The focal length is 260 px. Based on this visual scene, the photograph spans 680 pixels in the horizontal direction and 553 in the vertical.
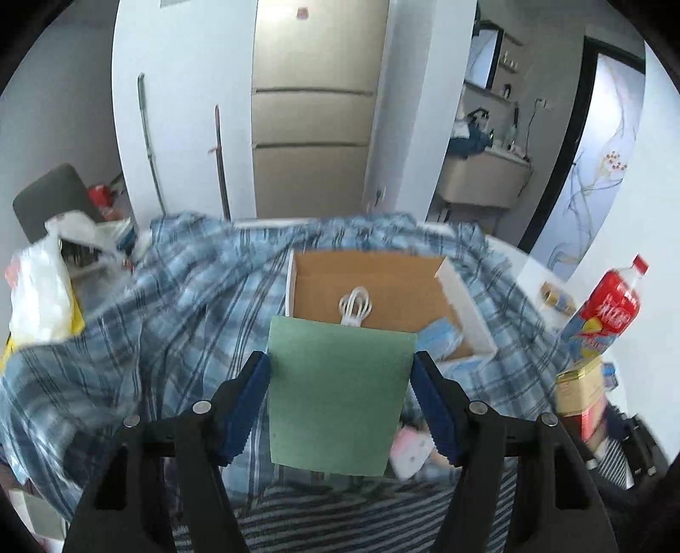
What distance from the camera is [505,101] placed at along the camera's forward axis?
1.373 meters

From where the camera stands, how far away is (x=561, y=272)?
1474mm

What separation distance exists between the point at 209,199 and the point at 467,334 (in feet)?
5.573

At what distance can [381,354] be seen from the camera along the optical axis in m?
0.112

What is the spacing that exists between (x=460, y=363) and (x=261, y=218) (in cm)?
114.8

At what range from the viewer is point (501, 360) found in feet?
1.007

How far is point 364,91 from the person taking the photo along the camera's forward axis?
0.867 meters

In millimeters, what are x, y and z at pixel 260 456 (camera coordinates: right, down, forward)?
(-75, 160, 201)

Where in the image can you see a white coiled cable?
(355, 306)

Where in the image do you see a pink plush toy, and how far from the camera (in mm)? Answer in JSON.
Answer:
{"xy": [410, 451], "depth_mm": 180}

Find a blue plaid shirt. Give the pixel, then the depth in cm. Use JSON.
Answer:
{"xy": [191, 306], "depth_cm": 29.3}

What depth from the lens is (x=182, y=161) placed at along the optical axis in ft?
4.132

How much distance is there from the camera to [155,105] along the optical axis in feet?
3.092

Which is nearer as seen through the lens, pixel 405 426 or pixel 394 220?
pixel 405 426

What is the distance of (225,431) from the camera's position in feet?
0.207

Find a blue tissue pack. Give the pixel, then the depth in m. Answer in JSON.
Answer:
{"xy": [442, 340], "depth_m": 0.291}

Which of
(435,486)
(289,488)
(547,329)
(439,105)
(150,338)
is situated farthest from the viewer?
(439,105)

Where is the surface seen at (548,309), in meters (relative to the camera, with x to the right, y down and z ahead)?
(0.418, 0.044, 0.399)

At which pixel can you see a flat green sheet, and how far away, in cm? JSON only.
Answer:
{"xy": [340, 396], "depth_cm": 11.2}

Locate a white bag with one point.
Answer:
(38,294)

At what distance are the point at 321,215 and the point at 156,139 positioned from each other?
1.158 m

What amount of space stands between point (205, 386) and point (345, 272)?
0.248 metres

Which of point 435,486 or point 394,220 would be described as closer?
point 435,486
